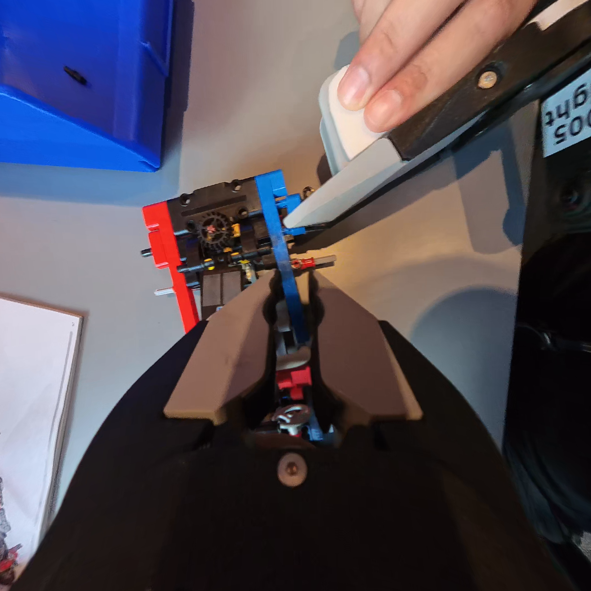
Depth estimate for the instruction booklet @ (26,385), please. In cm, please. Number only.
21.0
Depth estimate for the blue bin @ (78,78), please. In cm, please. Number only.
19.3
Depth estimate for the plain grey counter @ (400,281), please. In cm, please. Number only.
18.9
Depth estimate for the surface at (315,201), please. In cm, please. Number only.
13.1
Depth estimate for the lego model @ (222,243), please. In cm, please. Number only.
14.5
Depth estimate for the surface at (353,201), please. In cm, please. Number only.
13.0
